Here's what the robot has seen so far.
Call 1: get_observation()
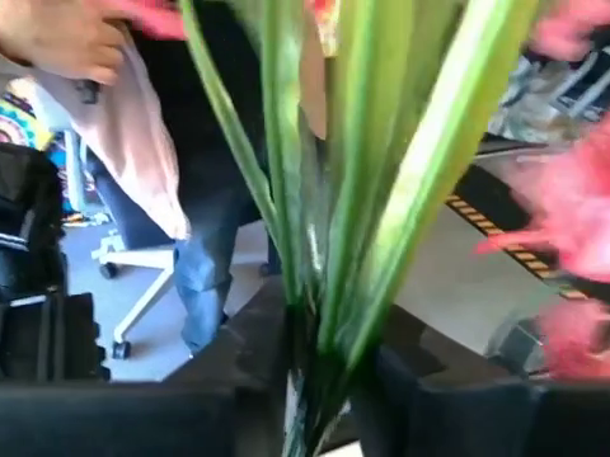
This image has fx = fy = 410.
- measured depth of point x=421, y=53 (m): 0.07
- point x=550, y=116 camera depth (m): 2.86
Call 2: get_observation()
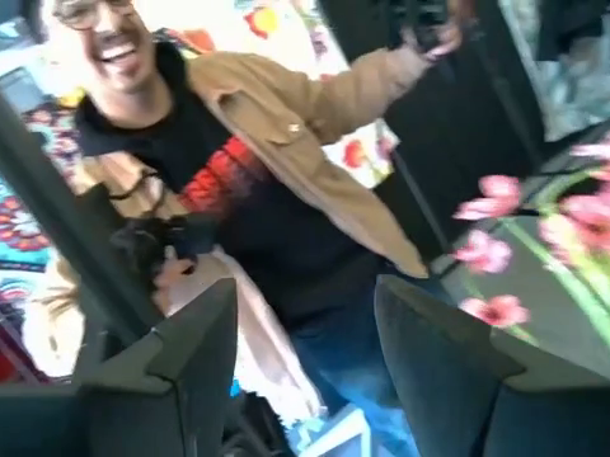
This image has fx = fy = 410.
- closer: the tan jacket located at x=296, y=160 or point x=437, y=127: tan jacket located at x=296, y=160
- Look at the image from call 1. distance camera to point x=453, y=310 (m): 1.71
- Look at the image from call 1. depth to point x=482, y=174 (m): 2.73
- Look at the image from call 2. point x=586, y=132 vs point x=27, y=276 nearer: point x=27, y=276
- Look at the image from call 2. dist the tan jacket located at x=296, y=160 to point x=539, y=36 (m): 2.67
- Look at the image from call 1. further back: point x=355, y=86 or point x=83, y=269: point x=83, y=269
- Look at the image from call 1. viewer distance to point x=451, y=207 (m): 2.37
